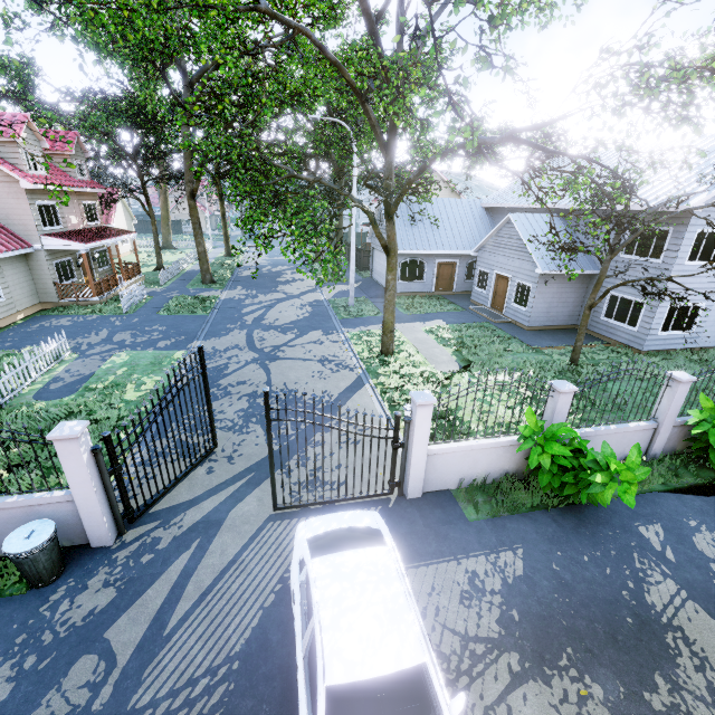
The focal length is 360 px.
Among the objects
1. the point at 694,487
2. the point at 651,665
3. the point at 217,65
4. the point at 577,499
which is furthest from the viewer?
the point at 217,65

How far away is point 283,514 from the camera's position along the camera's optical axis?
7.55 meters

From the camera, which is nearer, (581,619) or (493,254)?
(581,619)

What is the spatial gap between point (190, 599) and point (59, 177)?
82.8 feet

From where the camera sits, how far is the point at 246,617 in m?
5.67

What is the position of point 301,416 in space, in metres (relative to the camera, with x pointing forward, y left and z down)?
(11.06, 1.75, 1.81)

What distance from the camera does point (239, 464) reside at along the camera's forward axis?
353 inches

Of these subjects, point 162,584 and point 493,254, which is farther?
point 493,254

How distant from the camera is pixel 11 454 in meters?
8.89

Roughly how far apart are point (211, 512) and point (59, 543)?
2.63m

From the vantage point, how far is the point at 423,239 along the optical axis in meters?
24.2

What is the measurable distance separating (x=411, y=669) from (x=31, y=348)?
57.5 ft

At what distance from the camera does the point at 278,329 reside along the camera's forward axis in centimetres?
1858

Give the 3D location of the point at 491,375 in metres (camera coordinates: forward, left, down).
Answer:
(13.61, -5.08, 0.70)

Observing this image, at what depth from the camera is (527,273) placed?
725 inches

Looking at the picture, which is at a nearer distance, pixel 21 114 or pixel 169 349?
pixel 169 349

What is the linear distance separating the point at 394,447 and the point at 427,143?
7310mm

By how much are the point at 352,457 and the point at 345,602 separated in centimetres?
487

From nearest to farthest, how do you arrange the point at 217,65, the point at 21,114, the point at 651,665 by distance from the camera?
the point at 651,665
the point at 21,114
the point at 217,65

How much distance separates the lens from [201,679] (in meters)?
4.91

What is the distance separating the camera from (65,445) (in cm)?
581

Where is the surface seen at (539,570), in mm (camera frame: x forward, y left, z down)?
(6559, -3331, 3904)

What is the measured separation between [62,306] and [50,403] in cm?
1240
